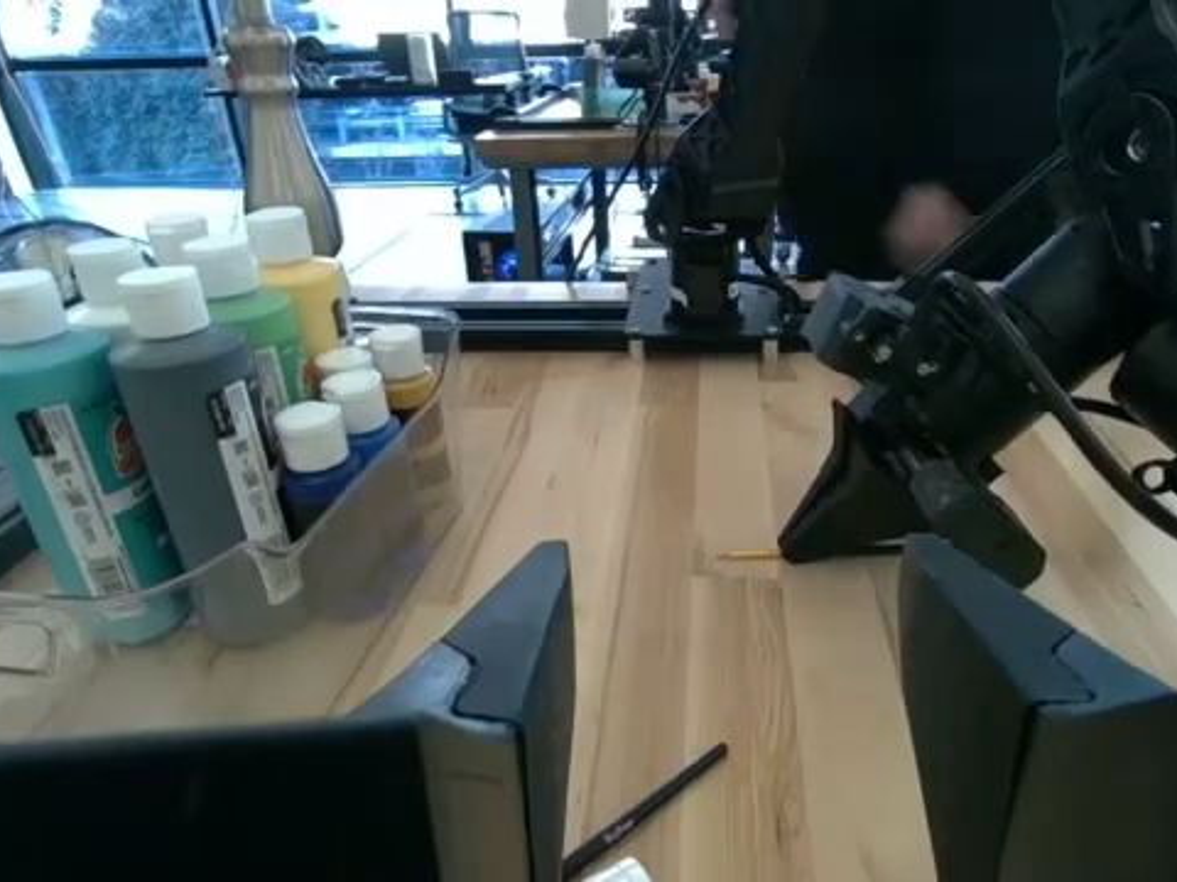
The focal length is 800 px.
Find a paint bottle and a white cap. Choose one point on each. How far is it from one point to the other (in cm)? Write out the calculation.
Paint bottle: at (38, 376), depth ≈ 29.5 cm
White cap: at (15, 297), depth ≈ 29.3 cm
Gap in the image plane ≈ 3.0 cm
Depth gap = 29.5 - 29.3 = 0.2 cm
Distance = √(gap in the image plane² + depth gap²) = √(3.0² + 0.2²) = 3.0 cm
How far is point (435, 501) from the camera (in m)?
0.434
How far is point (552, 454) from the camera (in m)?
0.510
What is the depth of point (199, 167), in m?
4.046
